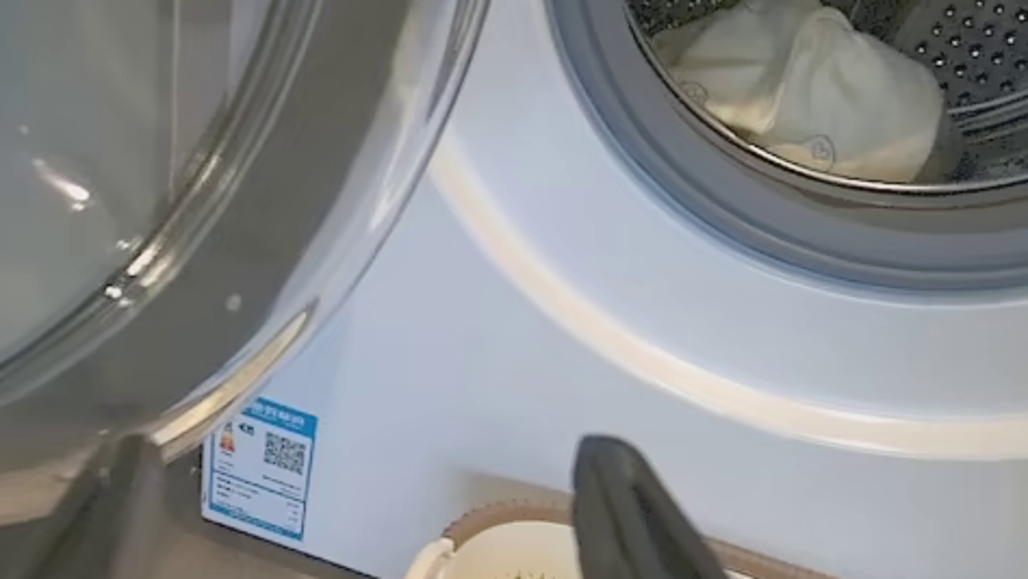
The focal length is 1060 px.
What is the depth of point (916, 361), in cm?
49.1
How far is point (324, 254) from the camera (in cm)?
33.3
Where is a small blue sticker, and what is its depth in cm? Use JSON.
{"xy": [263, 443], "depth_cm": 65.8}
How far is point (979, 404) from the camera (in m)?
0.490
